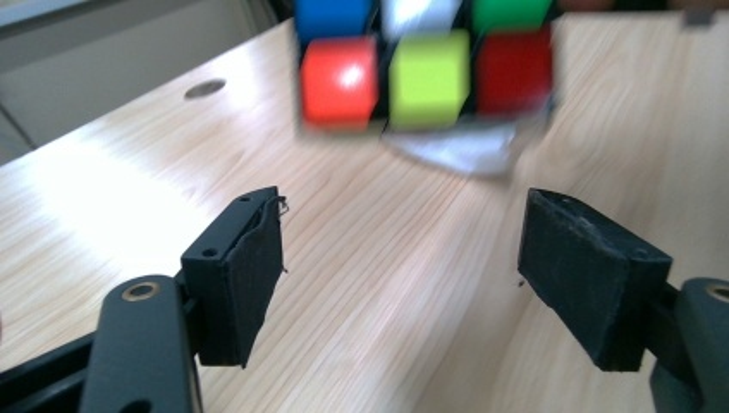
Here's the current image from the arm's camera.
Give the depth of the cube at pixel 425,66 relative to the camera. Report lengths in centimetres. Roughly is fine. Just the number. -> 10
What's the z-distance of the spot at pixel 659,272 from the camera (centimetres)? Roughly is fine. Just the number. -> 6
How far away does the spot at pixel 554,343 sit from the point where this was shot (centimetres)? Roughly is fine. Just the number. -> 14
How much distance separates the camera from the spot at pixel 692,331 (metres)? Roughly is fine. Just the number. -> 0.06
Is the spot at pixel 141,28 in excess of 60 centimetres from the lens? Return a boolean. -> true
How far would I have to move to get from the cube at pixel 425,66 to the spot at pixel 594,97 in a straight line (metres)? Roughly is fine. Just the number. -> 0.23
